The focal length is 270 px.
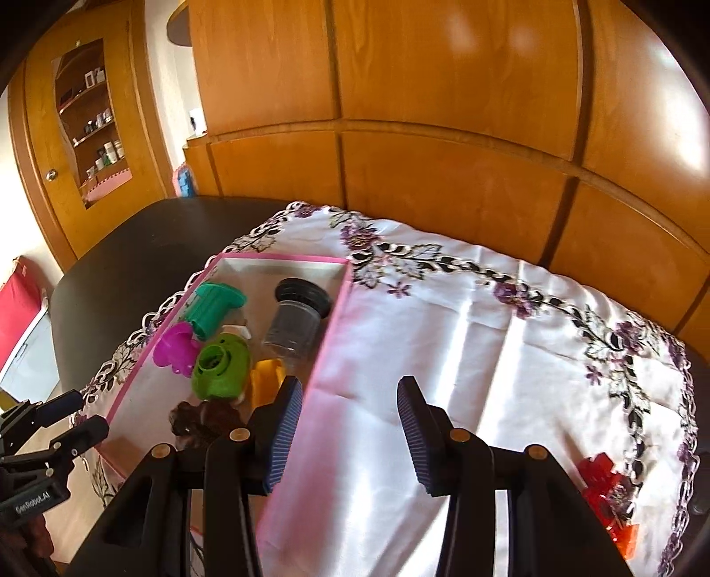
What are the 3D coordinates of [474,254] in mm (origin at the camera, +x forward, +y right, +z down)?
(349, 175, -78)

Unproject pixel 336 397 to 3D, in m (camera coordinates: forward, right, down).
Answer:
(0.220, -0.010, 0.073)

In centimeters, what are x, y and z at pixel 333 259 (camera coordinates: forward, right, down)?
(30.3, -1.7, -5.7)

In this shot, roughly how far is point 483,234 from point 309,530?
0.449 meters

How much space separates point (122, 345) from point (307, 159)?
44.3 centimetres

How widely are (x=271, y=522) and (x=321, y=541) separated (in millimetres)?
39

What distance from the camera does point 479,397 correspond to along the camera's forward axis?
21.2 cm

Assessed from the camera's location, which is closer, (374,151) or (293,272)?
(293,272)

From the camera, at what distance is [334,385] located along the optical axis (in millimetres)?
229

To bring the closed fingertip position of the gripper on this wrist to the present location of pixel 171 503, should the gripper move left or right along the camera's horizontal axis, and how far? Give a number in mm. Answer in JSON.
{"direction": "left", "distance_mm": 46}

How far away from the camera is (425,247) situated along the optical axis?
0.363 m

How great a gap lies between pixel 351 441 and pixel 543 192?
40.5 cm

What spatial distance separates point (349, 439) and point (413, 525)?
0.086m

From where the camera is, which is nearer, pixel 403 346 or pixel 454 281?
pixel 403 346

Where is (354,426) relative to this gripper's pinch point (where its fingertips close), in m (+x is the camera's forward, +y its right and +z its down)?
(0.073, 0.003, 0.056)

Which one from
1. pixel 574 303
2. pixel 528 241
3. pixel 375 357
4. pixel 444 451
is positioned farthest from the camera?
pixel 528 241

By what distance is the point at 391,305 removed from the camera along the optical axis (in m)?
0.290

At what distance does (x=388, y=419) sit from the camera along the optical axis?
206mm

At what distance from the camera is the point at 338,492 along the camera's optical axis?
0.166 metres

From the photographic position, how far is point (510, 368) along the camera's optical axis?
22.8cm

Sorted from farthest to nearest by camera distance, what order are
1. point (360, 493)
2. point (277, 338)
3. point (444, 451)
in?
point (277, 338) > point (360, 493) > point (444, 451)

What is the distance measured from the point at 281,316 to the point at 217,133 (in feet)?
1.837

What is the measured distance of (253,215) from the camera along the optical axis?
495 mm

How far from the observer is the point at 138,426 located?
0.195m

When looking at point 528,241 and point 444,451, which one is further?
point 528,241

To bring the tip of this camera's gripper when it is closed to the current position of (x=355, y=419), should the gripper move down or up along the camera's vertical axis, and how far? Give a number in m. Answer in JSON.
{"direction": "down", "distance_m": 0.051}

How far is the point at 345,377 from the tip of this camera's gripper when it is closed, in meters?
0.107
